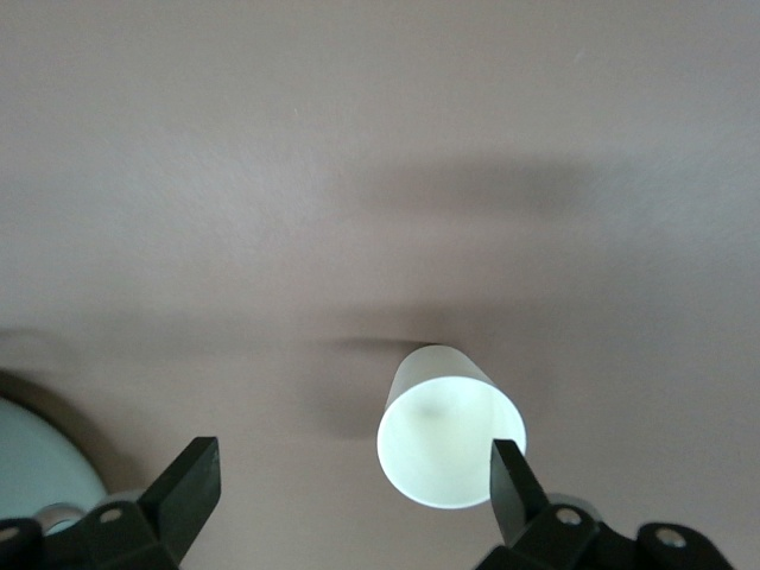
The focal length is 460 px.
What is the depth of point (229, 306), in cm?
31.2
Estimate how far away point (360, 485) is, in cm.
33.8
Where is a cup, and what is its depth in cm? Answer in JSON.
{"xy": [444, 416], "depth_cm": 32.0}
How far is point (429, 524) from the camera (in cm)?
34.5
